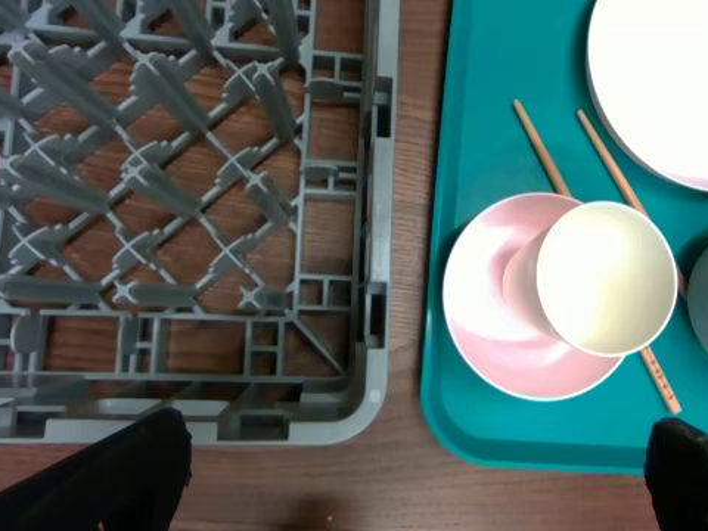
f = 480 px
Q: If you had to nudge the cup into the gripper's reach, which direction, left or right, in the camera frame would you nudge it?
A: left
Q: Which vertical edge of the frame is the closest one to the cup, left or right?
A: right
Q: Using clock directions with 12 straight ahead, is the teal tray at (478, 177) nearer 9 o'clock or 3 o'clock for someone behind the camera facing the same way?
A: 3 o'clock
